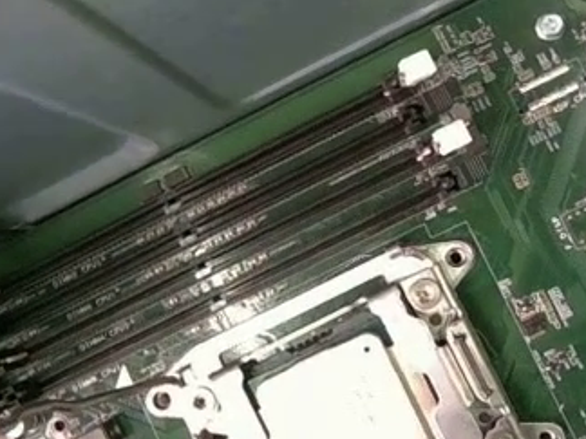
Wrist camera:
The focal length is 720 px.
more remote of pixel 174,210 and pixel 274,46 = Pixel 174,210.
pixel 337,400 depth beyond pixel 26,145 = 2.6 cm.
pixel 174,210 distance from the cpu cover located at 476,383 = 9.8 cm.
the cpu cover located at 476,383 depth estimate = 18.9 cm.
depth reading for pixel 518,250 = 19.5 cm.
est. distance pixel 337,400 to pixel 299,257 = 4.1 cm.
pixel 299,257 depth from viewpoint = 20.3 cm.
